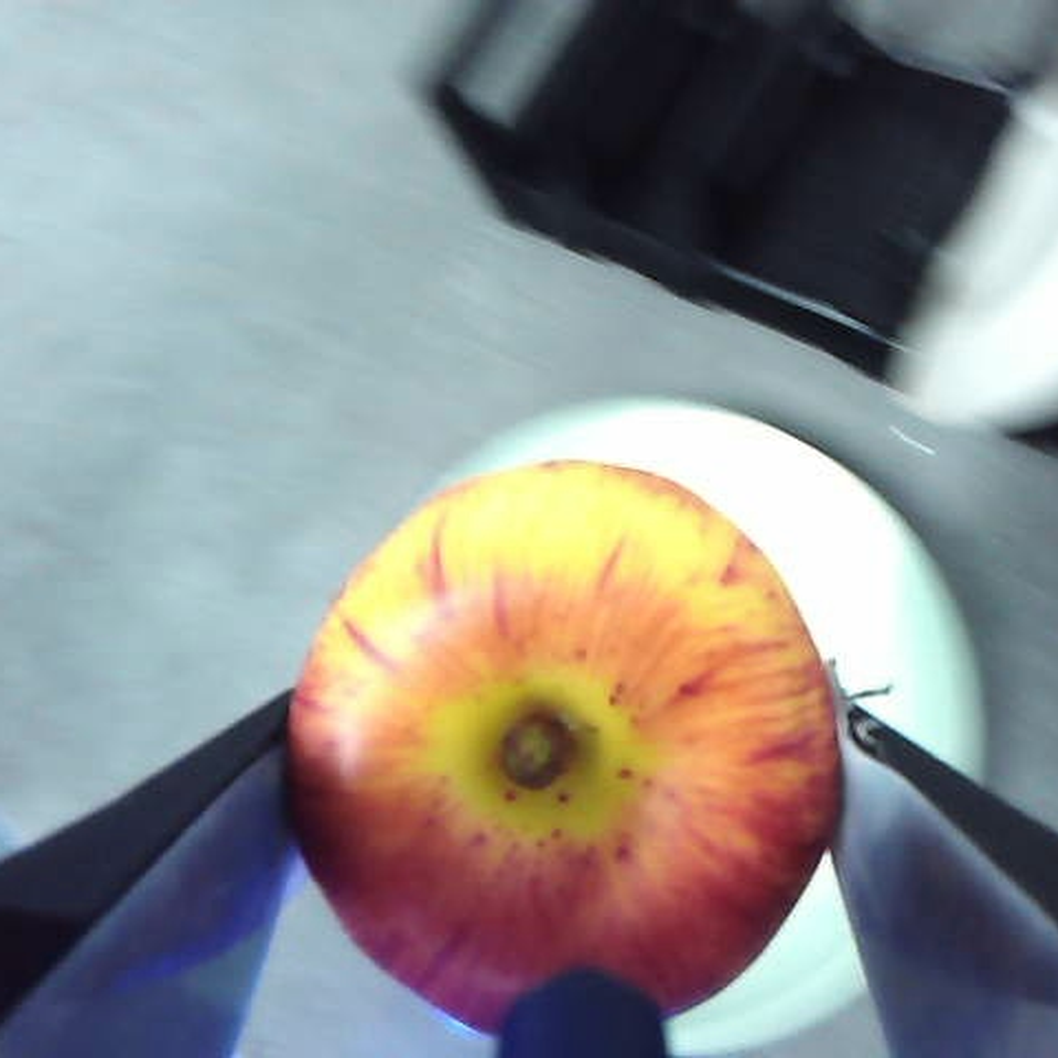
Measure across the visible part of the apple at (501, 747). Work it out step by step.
Physical size ≈ 6.5 cm
Edges: (290, 768), (832, 715)
Size in pixels = √((832 − 290)² + (768 − 715)²) = 545 px
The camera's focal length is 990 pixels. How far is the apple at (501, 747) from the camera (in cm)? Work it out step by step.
Distance from the camera = focal length × physical size / size in pixels = 990 × 6.5 / 545 = 11.8 cm
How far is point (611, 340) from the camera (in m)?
0.387
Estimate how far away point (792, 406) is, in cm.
35.7
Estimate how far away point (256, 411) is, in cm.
43.0
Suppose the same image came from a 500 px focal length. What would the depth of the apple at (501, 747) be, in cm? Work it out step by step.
Distance from the camera = focal length × physical size / size in pixels = 500 × 6.5 / 545 = 6.0 cm
